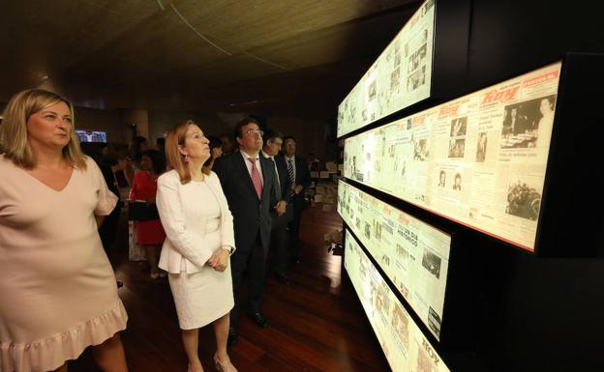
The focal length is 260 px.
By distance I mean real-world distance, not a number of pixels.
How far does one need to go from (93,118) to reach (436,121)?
10889 millimetres

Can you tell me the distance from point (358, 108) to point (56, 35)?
9.80ft

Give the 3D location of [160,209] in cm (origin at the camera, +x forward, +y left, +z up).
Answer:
(149, 82, -13)

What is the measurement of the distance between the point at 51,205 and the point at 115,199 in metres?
0.38

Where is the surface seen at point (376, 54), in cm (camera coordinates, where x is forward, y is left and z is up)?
(283, -82, 145)

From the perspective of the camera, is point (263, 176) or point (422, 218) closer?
point (422, 218)

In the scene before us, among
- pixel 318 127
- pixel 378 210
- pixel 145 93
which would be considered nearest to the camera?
pixel 378 210

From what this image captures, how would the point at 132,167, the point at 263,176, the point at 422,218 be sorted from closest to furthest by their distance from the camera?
the point at 422,218, the point at 263,176, the point at 132,167

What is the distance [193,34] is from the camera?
2.42 meters

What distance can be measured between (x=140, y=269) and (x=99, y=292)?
2320 mm

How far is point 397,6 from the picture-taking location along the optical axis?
1.89 meters

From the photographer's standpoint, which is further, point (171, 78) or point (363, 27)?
point (171, 78)

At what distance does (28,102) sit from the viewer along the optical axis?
113 cm

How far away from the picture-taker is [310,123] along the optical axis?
33.1ft

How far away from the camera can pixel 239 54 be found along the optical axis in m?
2.92

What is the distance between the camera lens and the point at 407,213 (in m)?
1.23

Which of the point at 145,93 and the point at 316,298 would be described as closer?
the point at 316,298

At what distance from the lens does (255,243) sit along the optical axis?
84.6 inches

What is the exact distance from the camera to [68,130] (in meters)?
1.23

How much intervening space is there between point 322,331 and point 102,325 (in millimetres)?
1631

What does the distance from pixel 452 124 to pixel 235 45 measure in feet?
8.21

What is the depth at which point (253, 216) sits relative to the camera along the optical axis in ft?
6.77

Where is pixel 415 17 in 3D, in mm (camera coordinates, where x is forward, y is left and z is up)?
(1122, -498, 737)
